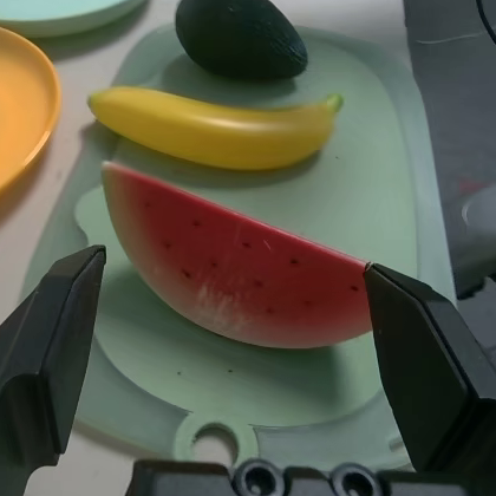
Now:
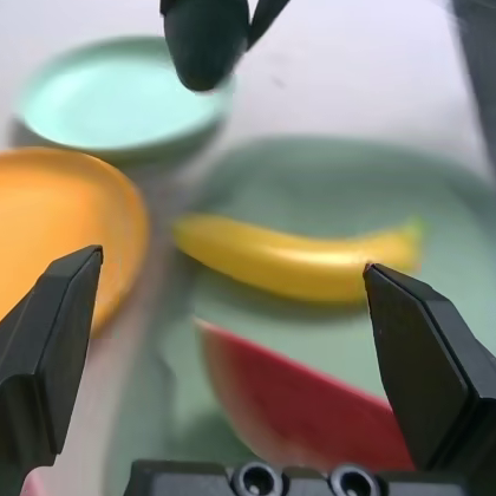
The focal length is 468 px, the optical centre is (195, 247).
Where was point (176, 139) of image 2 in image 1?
[98, 14]
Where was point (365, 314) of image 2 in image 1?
[280, 181]
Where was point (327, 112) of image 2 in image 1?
out of view
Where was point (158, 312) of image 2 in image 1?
[75, 180]
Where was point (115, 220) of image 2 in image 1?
[30, 93]
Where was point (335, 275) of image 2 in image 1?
[252, 141]
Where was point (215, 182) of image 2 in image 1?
[138, 60]
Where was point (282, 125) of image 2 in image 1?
hidden
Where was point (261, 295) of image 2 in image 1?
[180, 165]
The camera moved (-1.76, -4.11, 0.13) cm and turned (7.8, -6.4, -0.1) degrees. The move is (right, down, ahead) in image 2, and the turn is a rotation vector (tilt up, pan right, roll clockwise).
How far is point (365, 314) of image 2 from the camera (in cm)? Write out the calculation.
Match in image 1: (280, 181)
Lens distortion: small
Without the rotation = (280, 181) rotated by (-7.8, 6.4, 0.1) degrees = (334, 244)
Parallax in y = 244 - 314 = -70 px
Pixels from centre = 244 - 247 = -3 px
Depth = (focal length * move down - pixels from centre * move ahead) / parallax = (468 * (-4.11) - (-3) * 0.13) / (-70) = (-1923.48 - (-0.39)) / (-70) = -1923.09 / (-70) = 27.5 cm
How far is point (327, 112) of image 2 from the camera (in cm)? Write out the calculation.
Match in image 1: out of view, so can't triangulate
Estimated depth: about 42.1 cm
